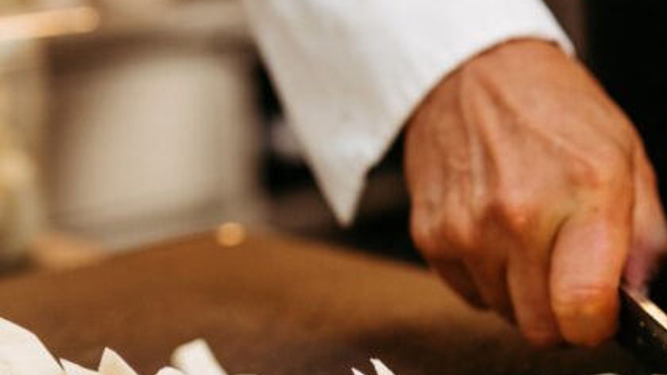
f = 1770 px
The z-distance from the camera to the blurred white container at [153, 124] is one thousand seven hundred ninety-one millimetres.
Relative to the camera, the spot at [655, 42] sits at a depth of eight hundred thirty millimetres.
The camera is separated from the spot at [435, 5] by eight hundred sixteen millimetres.
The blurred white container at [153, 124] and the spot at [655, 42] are one thousand twenty-five millimetres apart.
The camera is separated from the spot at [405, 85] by eight hundred fourteen millimetres.
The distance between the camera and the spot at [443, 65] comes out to eight hundred five millimetres.
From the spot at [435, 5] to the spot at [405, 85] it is thirty-nine millimetres.
